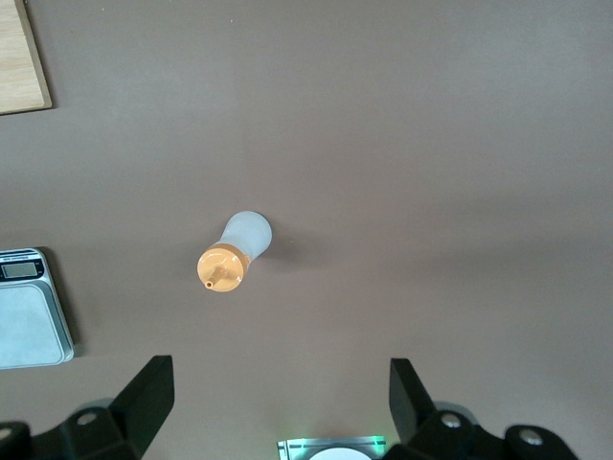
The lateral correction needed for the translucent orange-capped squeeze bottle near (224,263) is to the left.
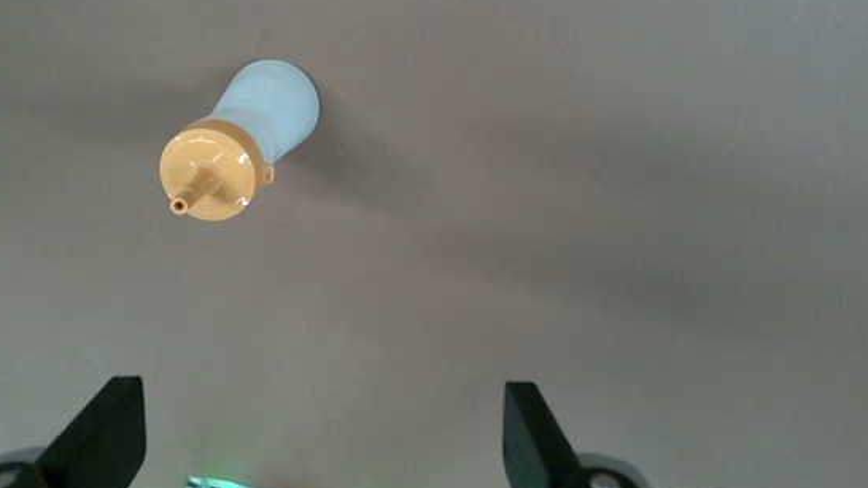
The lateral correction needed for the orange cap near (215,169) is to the left.
